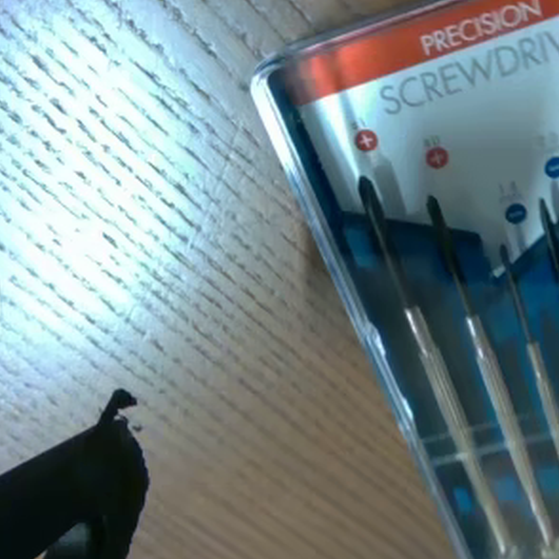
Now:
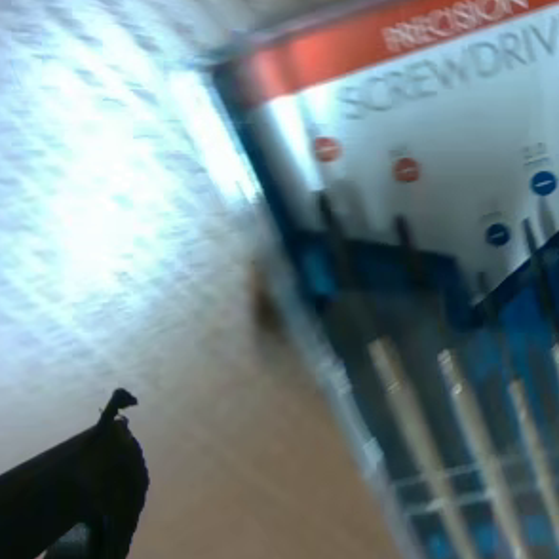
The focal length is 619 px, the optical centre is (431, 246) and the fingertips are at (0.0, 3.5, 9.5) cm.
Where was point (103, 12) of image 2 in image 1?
[173, 23]
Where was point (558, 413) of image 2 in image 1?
out of view
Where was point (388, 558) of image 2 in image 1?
[422, 502]
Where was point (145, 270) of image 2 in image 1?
[201, 250]
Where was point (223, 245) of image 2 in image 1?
[274, 226]
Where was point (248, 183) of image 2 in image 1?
[299, 171]
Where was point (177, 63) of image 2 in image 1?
[237, 66]
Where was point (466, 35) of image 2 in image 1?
[490, 40]
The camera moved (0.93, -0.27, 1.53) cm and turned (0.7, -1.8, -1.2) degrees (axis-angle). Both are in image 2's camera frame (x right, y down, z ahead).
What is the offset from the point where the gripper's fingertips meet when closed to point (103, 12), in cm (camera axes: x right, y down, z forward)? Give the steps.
Match in image 1: (173, 23)
Lens distortion: small
Without the rotation = (173, 23) rotated by (-0.7, 1.8, 1.2) degrees = (201, 29)
Shift in x = 201 - 103 = 98 px
Pixels from centre = 201 - 431 = -230 px
Depth = (focal length · move right - pixels from centre · move ahead) / shift = (619 · 0.93 - (-230) · 1.53) / 98 = (575.67 - (-351.9)) / 98 = 927.57 / 98 = 9.5 cm
Right of the camera = (x - centre x) · depth / focal length = (103 - 431) · 9.5 / 619 = -5.0 cm
Down from the camera = (y - centre y) · depth / focal length = (12 - 246) · 9.5 / 619 = -3.6 cm
From the fingertips = (right, down, depth) - fingertips = (-5.0, -3.6, 9.5) - (0.0, 3.5, 9.5) = (-5.0, -7.1, 0.0) cm
Would closing now pinch that exact spot? no
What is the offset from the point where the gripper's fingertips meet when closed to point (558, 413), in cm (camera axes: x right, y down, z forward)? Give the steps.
Match in image 1: out of view, so can't triangulate
Depth by eye ≈ 12.5 cm
Right of the camera = (x - centre x) · depth / focal length = (558 - 431) · 12.5 / 619 = 2.6 cm
Down from the camera = (y - centre y) · depth / focal length = (413 - 246) · 12.5 / 619 = 3.4 cm
From the fingertips = (right, down, depth) - fingertips = (2.6, 3.4, 12.5) - (0.0, 3.5, 9.5) = (2.6, -0.1, 3.0) cm
Would closing now pinch that exact spot? no
